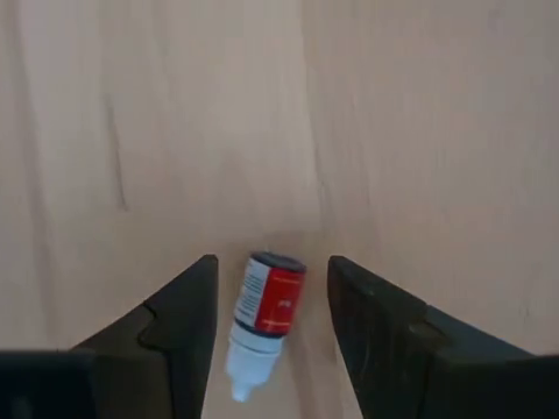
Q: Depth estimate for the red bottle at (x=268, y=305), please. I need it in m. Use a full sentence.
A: The range from the camera to the red bottle at (x=268, y=305) is 0.11 m.
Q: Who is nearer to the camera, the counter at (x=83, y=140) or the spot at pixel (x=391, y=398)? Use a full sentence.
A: Between the counter at (x=83, y=140) and the spot at pixel (x=391, y=398), the one more in the foreground is the spot at pixel (x=391, y=398).
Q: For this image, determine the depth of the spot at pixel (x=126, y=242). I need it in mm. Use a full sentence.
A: Seen from the camera, the spot at pixel (x=126, y=242) lies at a depth of 122 mm.
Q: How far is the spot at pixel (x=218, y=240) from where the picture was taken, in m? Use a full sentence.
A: The spot at pixel (x=218, y=240) has a depth from the camera of 0.13 m.
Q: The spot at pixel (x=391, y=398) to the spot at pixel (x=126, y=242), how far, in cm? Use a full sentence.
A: The vector from the spot at pixel (x=391, y=398) to the spot at pixel (x=126, y=242) has a length of 9 cm.
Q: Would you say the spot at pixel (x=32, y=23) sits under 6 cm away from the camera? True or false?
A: false
